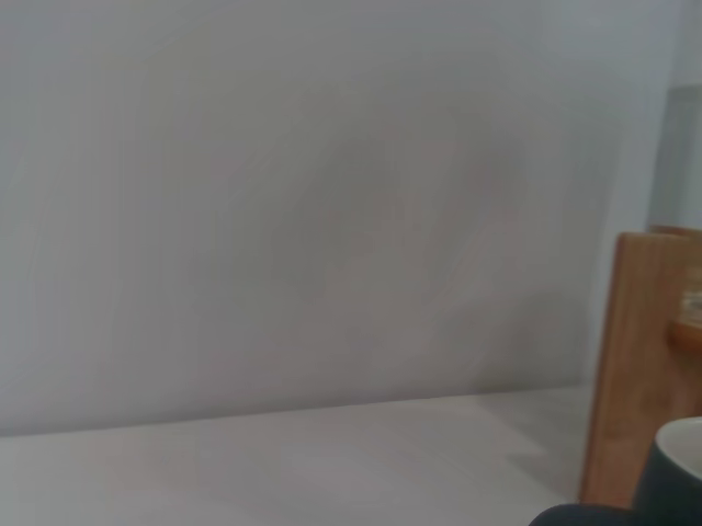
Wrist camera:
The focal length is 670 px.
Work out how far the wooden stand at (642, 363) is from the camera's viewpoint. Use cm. 32.8 centimeters
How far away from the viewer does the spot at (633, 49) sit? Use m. 0.527 meters
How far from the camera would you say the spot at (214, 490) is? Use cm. 33.6 centimeters
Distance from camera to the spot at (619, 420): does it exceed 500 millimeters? no
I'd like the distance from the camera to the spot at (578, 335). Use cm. 56.5 centimeters
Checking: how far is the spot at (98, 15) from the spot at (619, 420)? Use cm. 33.6 centimeters
